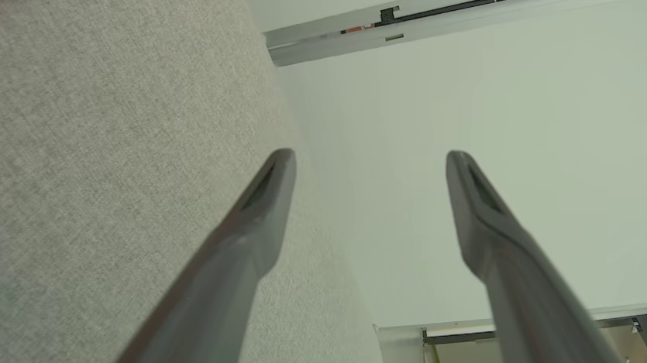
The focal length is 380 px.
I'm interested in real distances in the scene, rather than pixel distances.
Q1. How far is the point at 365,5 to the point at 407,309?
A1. 93.7 cm

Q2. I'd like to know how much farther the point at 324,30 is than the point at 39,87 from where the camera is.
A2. 53.7 cm

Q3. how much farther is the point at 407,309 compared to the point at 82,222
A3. 104.4 cm

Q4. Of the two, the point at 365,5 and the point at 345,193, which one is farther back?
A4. the point at 345,193

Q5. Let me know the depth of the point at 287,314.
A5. 34.9 cm

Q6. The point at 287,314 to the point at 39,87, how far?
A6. 25.9 cm

